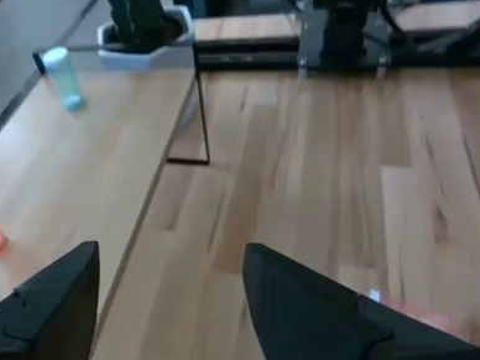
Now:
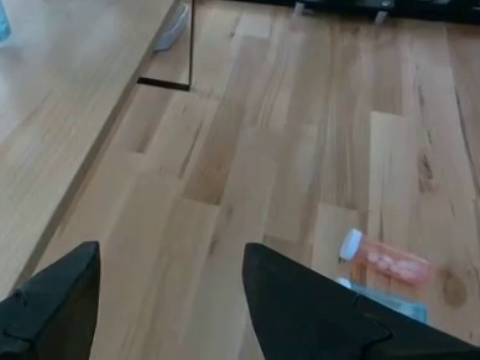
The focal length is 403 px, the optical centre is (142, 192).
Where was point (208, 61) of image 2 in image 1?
[223, 134]
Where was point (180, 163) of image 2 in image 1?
[206, 237]
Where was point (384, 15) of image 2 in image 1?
[383, 70]
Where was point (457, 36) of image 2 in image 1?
[458, 80]
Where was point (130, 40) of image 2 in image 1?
[147, 150]
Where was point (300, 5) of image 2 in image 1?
[303, 70]
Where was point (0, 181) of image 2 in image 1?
hidden
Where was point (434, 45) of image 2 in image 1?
[437, 91]
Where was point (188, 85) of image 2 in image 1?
[207, 160]
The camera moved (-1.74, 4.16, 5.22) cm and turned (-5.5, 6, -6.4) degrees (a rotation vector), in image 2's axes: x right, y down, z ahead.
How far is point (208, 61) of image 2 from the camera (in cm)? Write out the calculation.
Match in image 1: (223, 134)
Lens distortion: small
Without the rotation = (223, 134) rotated by (5.5, -6, 6.4) degrees = (189, 102)
Shift in y = 102 − 61 = 41 px
Pixels from centre = 102 − 192 = -90 px
Depth = (focal length × move down − pixels from centre × move ahead) / shift = (403 × 4.16 − (-90) × 5.22) / 41 = (1676.48 − (-469.8)) / 41 = 2146.28 / 41 = 52.3 cm
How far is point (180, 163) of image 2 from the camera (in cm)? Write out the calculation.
Match in image 1: (206, 237)
Lens distortion: small
Without the rotation = (206, 237) rotated by (5.5, -6, 6.4) degrees = (160, 202)
Shift in y = 202 − 163 = 39 px
Pixels from centre = 202 − 192 = 10 px
Depth = (focal length × move down − pixels from centre × move ahead) / shift = (403 × 4.16 − 10 × 5.22) / 39 = (1676.48 − 52.2) / 39 = 1624.28 / 39 = 41.6 cm
